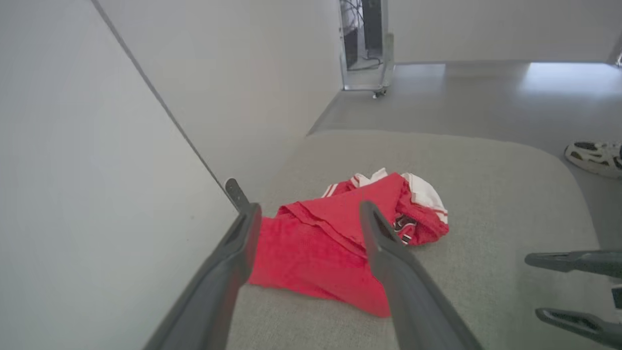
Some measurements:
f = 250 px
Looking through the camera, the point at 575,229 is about 32.9 centimeters away.
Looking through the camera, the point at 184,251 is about 51.3 centimeters away.
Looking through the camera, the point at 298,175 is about 53.8 centimeters away.
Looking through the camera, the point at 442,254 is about 33.5 centimeters away.
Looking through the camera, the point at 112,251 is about 39.8 centimeters away.
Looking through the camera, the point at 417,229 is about 33.7 centimeters away.
